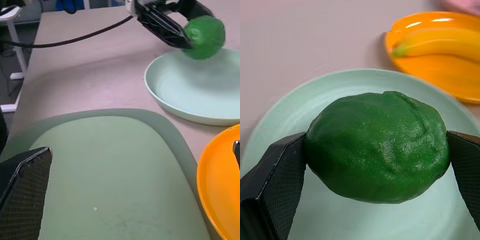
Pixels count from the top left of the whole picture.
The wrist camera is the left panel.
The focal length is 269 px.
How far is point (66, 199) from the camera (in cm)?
25.4
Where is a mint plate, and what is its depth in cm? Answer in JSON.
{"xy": [224, 91], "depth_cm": 37.2}
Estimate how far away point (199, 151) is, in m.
0.292
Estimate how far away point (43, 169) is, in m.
0.092
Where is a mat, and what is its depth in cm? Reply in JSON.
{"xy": [106, 213], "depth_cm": 24.0}
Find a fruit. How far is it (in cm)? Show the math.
Pixel: (204, 35)
Edges: (204, 15), (204, 59)
Size in the image = 59 − 15 = 44 px
True size ≈ 5.5 cm
Depth = focal length × true size ÷ size in the image = 269 × 5.5 ÷ 44 = 33.6 cm
